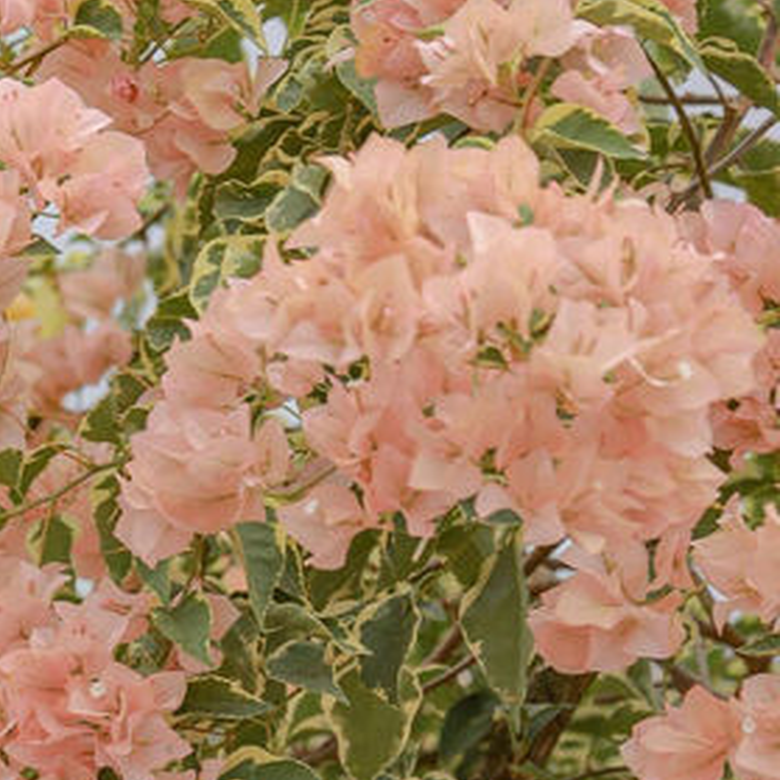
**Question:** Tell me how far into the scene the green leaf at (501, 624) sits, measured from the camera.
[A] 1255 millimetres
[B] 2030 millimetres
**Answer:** [A]

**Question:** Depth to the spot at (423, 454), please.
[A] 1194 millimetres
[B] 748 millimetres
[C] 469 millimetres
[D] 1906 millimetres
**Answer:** [A]

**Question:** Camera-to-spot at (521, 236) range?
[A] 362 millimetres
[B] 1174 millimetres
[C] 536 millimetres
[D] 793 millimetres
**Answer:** [B]

